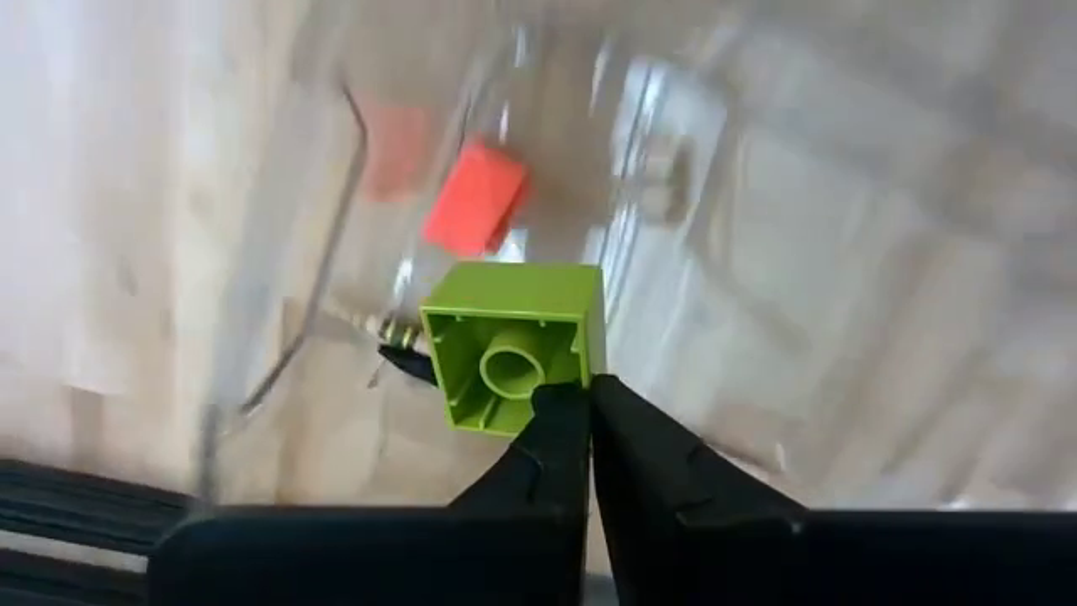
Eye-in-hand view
- Which has the lower depth value, the small red block seen at (483, 191) or the green block seen at (514, 325)?
= green block
- Planning a pinch grasp on the small red block seen at (483, 191): how wide is it (millimetres)? Number only.
= 25
- How long is the small red block seen at (483, 191) (millimetres)? Number only.
= 38
- distance from the small red block seen at (483, 191) to the green block seen at (514, 325) (millimetres)? Number only.
= 93
